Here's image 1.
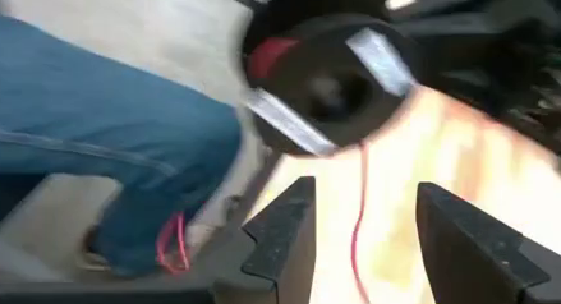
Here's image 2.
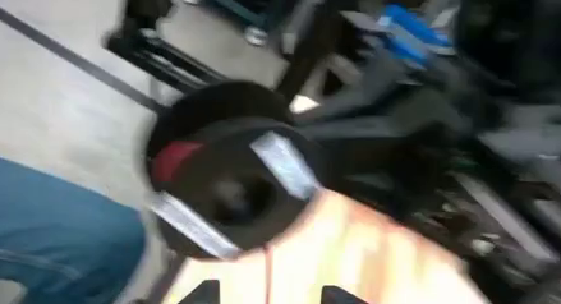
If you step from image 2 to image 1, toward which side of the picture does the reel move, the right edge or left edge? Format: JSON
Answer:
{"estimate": "right edge"}
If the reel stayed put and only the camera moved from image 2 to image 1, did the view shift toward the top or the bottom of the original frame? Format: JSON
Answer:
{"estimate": "the bottom"}
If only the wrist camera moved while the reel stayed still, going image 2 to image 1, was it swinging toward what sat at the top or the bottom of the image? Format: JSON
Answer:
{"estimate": "the bottom"}
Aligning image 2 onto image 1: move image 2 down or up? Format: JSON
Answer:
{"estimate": "up"}
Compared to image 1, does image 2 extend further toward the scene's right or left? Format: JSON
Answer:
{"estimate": "right"}
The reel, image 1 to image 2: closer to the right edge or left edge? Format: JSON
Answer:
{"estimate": "left edge"}
